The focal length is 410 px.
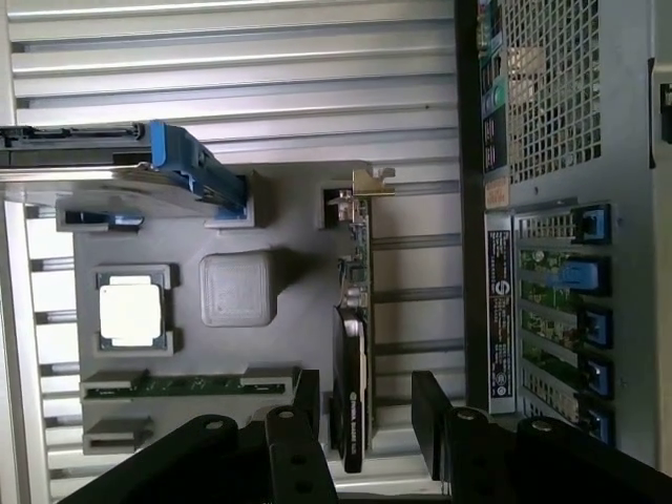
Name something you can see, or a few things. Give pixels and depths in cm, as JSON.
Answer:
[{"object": "grey tray", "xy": [275, 223], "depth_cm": 30.1}, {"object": "processor chip", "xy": [131, 312], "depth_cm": 28.4}, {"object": "hard drive", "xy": [95, 179], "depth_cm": 15.3}, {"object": "gpu", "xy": [354, 347], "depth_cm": 22.7}, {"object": "bench", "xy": [210, 74], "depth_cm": 30.3}]

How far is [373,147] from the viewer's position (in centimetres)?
30.5

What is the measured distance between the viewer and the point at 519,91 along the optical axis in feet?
0.750

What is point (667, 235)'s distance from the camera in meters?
0.134

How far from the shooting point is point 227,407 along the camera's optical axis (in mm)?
280

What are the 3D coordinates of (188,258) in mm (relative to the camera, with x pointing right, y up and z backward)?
(-107, -1, -300)

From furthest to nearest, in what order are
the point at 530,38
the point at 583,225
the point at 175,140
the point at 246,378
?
the point at 246,378, the point at 530,38, the point at 583,225, the point at 175,140

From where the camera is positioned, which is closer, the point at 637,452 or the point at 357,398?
the point at 637,452

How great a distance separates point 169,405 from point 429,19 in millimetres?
337

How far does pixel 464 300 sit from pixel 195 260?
0.195 metres

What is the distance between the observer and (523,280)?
0.908 feet

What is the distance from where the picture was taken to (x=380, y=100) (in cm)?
30.3

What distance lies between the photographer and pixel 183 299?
300 millimetres

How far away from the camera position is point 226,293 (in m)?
0.161

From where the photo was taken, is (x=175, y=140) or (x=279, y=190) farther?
(x=279, y=190)

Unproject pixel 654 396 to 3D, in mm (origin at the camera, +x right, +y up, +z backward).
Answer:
(108, -47, -138)

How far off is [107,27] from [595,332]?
0.363 metres

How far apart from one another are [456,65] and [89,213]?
26.9cm
